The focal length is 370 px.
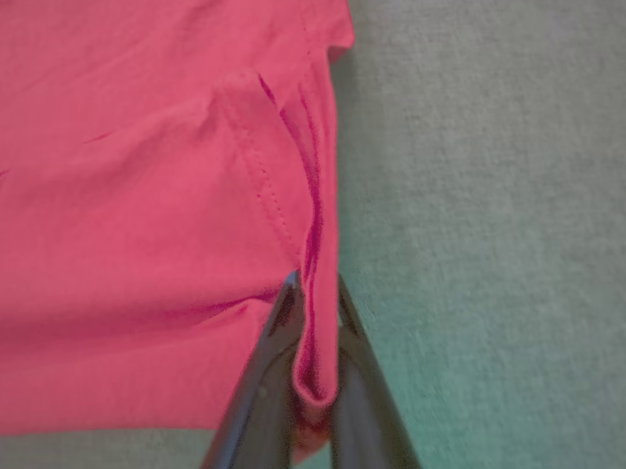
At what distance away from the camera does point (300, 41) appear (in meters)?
0.14

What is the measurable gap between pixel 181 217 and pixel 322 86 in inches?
2.48

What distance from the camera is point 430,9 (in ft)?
0.50

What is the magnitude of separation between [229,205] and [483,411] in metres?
0.10

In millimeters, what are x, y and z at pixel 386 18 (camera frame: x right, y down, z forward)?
(30, -87, 151)

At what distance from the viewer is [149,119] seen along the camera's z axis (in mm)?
128

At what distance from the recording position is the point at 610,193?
0.13 metres

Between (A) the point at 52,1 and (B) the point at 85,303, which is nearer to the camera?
(B) the point at 85,303

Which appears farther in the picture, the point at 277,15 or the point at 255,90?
the point at 277,15

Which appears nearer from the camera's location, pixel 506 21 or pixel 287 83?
pixel 287 83

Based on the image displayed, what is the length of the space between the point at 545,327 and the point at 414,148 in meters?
0.08

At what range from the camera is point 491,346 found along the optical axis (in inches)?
4.71

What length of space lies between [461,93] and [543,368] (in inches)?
4.05

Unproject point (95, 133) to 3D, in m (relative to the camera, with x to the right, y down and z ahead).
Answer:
(-0.078, -0.036, 0.131)

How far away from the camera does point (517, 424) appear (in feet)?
0.38

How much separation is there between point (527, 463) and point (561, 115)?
124 mm

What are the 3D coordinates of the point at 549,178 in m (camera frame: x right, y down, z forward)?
(0.085, -0.020, 0.133)

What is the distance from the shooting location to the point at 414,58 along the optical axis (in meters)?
0.15

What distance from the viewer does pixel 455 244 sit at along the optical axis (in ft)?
0.42

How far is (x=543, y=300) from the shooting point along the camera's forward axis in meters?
0.12

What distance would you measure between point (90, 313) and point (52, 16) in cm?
12.7
